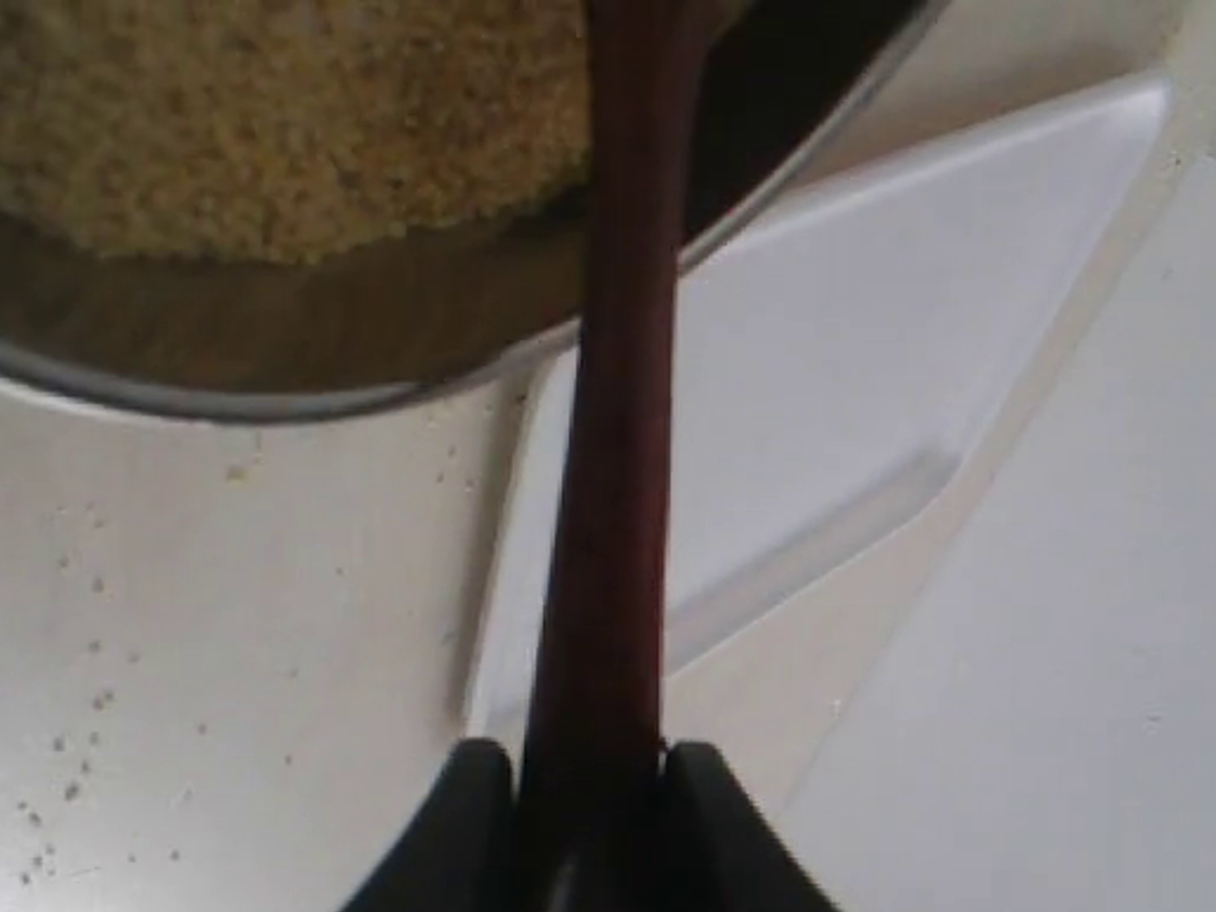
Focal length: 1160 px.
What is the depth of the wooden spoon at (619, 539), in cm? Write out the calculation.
Real size ≈ 1.1 cm
Endpoints: (555, 534), (665, 543)
Size in the image = √((665 - 555)² + (543 - 534)²) = 110 px
Distance = focal length · real size / size in the image = 1160 · 1.1 / 110 = 11.6 cm
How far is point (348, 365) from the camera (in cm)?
10.6
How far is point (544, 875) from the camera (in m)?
0.11
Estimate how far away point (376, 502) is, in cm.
23.2
